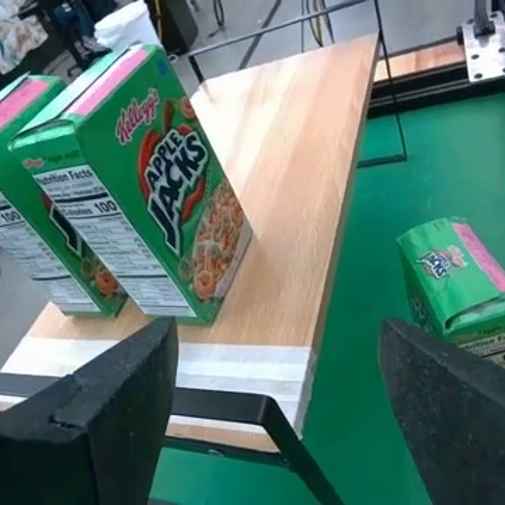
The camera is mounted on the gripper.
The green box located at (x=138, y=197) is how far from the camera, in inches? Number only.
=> 7.6
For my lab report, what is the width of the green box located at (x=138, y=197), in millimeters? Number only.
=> 79
